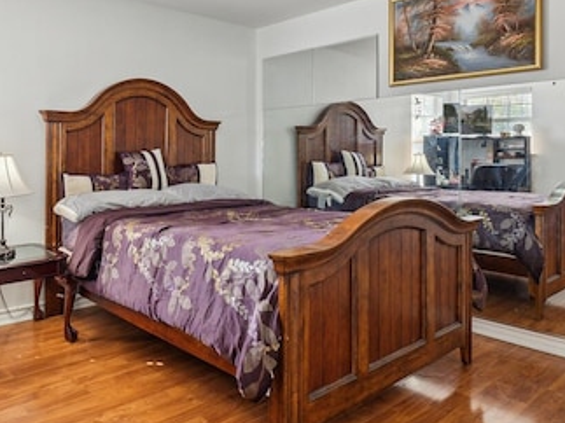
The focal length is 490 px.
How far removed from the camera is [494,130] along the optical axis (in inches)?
146

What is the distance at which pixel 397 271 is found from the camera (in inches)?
99.1

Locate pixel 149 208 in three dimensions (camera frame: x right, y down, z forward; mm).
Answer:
(-947, -21, 3385)

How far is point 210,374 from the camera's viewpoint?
9.31 feet

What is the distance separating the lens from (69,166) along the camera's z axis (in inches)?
142

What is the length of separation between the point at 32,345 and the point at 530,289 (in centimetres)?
321

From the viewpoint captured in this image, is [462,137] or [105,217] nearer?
[105,217]

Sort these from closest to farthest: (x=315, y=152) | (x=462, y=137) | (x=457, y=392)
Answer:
(x=457, y=392)
(x=462, y=137)
(x=315, y=152)

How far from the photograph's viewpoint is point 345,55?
4401 millimetres

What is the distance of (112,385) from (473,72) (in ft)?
10.3

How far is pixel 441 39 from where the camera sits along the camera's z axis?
12.5 feet

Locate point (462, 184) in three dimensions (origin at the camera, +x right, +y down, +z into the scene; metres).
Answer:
(1.24, -0.22, 3.85)

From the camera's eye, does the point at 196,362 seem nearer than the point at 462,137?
Yes

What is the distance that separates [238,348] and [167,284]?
24.8 inches

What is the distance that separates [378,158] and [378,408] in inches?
82.2

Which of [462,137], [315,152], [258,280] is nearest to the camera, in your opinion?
[258,280]

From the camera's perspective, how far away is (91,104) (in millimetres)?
3691

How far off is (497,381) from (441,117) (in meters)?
1.84

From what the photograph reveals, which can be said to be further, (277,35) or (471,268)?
(277,35)

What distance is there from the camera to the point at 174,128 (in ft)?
14.2

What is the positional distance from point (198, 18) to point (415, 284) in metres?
3.21

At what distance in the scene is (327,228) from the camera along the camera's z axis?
2.92 m

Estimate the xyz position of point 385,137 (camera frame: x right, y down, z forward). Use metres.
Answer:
(0.79, -0.61, 4.13)
